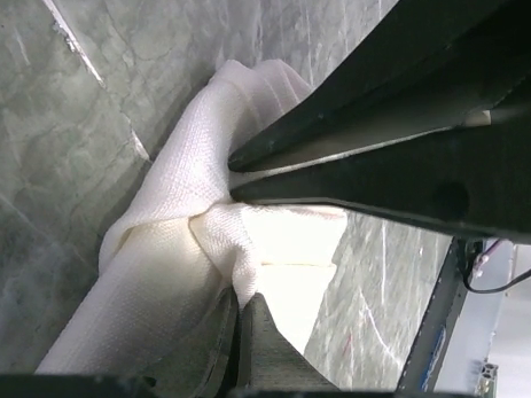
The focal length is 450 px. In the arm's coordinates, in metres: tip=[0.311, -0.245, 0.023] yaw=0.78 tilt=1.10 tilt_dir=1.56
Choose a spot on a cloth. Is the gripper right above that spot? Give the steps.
Cloth: at (184, 242)
Going straight down, the gripper lands at: (214, 294)
Offset right in the image ≈ -0.023 m
Offset up in the image ≈ 0.023 m
Image right, in the arm's axes = (cos(yaw), sin(yaw)) = (cos(0.78), sin(0.78)) = (0.711, 0.703)
Image up, in the arm's axes = (-sin(yaw), cos(yaw)) = (-0.703, 0.711)
Move = offset right · image right + offset up · image up = -0.023 · (0.711, 0.703) + 0.023 · (-0.703, 0.711) = (-0.033, 0.000) m
New position = tip + move = (0.311, -0.245) + (-0.033, 0.000) = (0.278, -0.245) m
Length of the move = √((-0.033)² + 0.000²) = 0.033 m
Lined up (within 0.02 m)? 0.033 ≥ 0.02, so no
